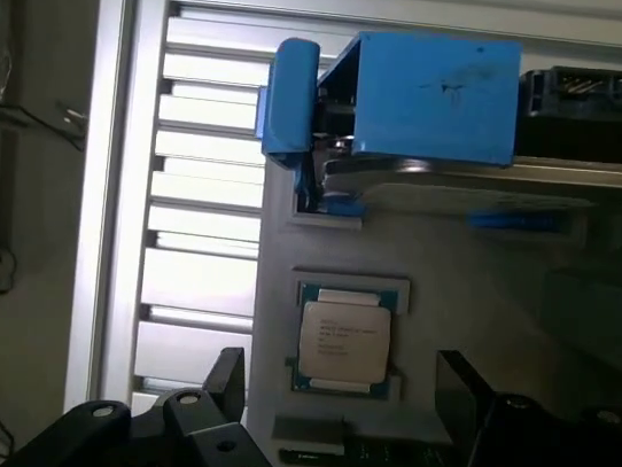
Weighing the cpu at 343,340 against the spot at pixel 412,169 for camera distance, the nearer is the spot at pixel 412,169.
In the real scene, the cpu at 343,340 and the spot at pixel 340,423 are separated by 2 inches, point to point.
Looking through the camera, the spot at pixel 605,137 is about 3 inches away.
The spot at pixel 340,423 appears at a camera distance of 9 inches.
The camera sees the spot at pixel 134,321 at a depth of 9 inches.
Going straight from the spot at pixel 134,321 to the spot at pixel 456,296 covers 7 inches.
The scene depth at the spot at pixel 243,286 is 9 inches.
